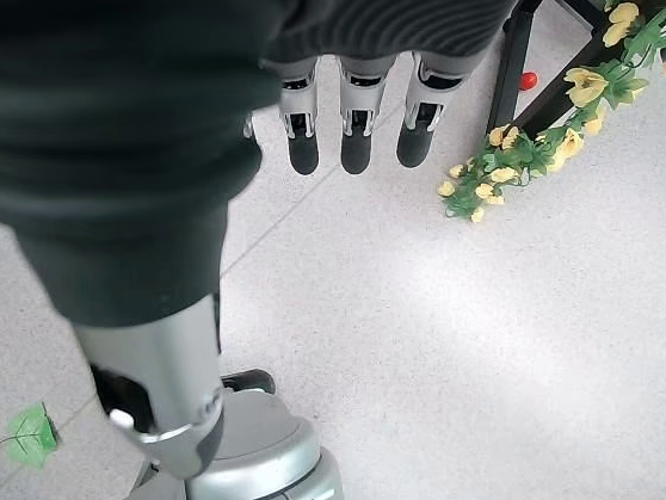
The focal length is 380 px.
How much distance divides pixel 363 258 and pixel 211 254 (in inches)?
21.87

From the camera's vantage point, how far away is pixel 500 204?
67.2 cm

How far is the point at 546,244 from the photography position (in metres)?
0.659

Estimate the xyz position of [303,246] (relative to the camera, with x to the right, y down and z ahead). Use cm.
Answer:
(-4.8, -0.6, 61.3)

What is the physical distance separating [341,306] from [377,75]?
18.35 inches

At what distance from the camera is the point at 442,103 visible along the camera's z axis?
149 mm

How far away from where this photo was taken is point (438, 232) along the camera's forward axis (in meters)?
0.645

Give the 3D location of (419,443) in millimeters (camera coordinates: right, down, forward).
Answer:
(122, 275, 541)

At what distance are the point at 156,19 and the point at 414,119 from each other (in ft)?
0.432

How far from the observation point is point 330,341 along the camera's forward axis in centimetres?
57.0

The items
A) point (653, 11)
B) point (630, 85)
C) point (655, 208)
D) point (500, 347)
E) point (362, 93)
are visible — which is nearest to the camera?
point (362, 93)

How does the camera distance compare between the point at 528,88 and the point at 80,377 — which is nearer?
the point at 80,377

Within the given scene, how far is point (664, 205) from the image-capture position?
0.704 metres

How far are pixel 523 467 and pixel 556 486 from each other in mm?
52

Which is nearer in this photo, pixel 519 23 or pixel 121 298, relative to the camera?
pixel 121 298

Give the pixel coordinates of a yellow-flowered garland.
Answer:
(569, 144)

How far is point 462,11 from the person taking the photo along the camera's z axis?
3.06 inches

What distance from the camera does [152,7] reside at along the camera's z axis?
0.042 meters
